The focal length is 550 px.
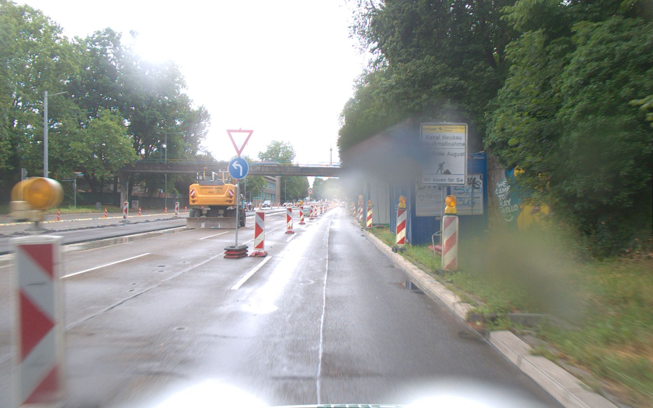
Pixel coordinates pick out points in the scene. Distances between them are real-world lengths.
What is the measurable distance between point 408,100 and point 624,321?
18.2 meters

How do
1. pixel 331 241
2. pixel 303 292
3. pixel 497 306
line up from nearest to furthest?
pixel 497 306 < pixel 303 292 < pixel 331 241

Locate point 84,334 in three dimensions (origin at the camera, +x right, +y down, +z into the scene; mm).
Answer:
(-1606, 828, 3571)

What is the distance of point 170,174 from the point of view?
7945cm

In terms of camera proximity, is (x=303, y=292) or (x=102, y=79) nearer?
(x=303, y=292)

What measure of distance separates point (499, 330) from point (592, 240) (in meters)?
7.85

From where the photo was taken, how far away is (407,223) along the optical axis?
18.5m

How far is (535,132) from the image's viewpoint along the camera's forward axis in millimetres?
14071

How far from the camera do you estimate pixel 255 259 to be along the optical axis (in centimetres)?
1513

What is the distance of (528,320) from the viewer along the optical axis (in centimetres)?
710

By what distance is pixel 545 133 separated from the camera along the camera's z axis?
16.2 m

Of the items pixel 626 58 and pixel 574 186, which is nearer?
pixel 626 58

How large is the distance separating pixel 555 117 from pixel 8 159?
54785 millimetres

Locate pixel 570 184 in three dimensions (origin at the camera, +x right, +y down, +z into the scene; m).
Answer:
(5.75, -0.38, 13.22)

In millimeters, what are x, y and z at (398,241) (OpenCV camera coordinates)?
(1997, 1169, 16392)

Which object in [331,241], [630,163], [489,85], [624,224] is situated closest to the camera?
[630,163]

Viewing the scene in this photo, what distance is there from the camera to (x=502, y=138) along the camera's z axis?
16993mm

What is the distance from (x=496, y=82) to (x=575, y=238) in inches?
600

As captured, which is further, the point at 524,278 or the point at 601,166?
the point at 601,166

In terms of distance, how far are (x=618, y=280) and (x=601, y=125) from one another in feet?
13.4

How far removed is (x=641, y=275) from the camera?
908cm

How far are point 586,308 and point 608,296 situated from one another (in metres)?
0.62

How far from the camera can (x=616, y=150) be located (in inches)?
454
